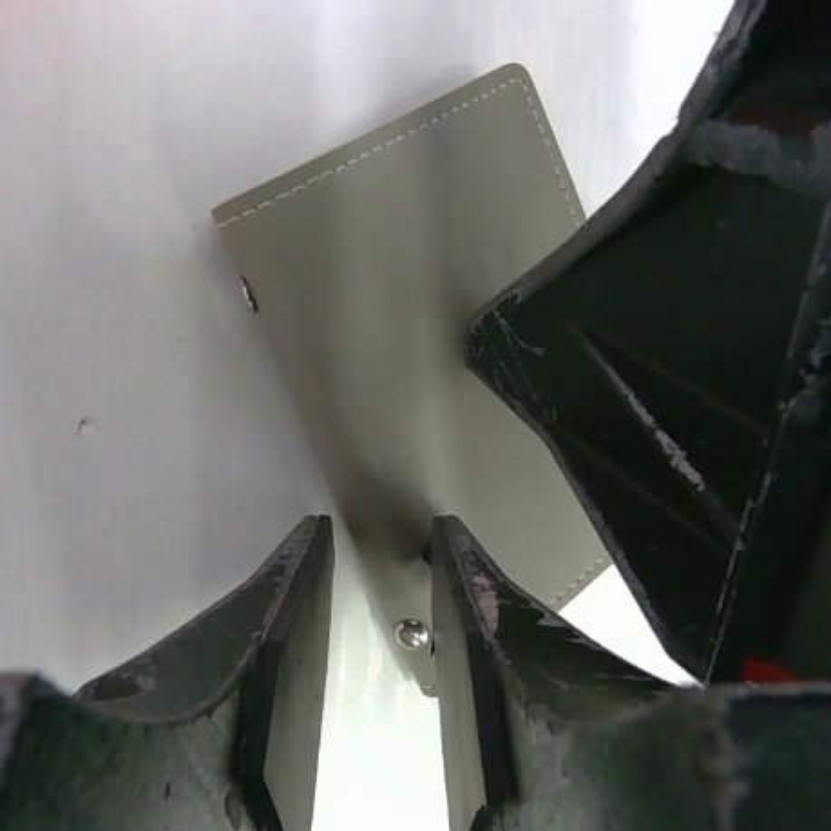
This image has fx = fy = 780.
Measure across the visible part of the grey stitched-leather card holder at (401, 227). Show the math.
Real size ~ 11.2 cm
Edges: (367, 137), (561, 603)
Size in pixels = sqrt((561 - 367)**2 + (603 - 137)**2) = 505 px
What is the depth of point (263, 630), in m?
0.090
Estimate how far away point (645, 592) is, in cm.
10.5
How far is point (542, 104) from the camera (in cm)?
16.9
